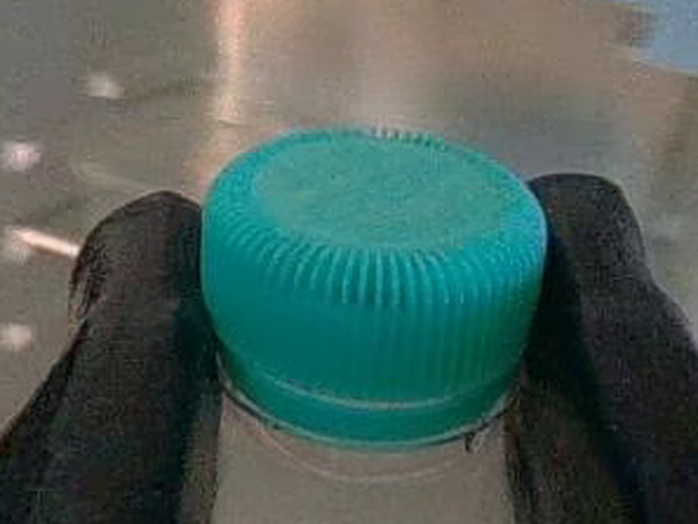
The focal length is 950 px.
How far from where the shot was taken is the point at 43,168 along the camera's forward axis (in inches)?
20.85

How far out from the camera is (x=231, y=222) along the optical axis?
7.9 cm

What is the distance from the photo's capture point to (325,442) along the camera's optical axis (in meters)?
0.080

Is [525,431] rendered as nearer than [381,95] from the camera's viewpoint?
Yes

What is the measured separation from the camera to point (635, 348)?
7.0 centimetres

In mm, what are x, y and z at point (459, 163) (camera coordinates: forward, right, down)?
(90, 10, -9)

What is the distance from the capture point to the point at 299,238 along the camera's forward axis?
0.075 meters

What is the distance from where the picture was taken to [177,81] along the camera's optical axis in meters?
0.624

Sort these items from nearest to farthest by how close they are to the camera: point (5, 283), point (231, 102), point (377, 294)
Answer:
point (377, 294) < point (5, 283) < point (231, 102)

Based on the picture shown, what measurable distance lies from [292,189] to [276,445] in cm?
2.2

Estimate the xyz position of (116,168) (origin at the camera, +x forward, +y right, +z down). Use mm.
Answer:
(586, -146, -59)

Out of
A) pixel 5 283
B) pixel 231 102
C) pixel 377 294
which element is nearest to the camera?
pixel 377 294

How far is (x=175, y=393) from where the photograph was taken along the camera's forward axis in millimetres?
68

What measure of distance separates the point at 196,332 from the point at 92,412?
0.47 inches

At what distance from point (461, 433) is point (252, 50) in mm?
622

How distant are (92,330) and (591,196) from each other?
47 millimetres

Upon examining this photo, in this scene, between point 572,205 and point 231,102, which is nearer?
point 572,205

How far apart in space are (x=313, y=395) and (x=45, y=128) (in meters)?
0.480

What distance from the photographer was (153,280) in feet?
0.259

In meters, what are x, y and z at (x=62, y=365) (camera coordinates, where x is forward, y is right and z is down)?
(0.071, -0.022, 0.008)

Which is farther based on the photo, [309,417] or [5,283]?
[5,283]

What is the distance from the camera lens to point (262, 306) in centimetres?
7.5
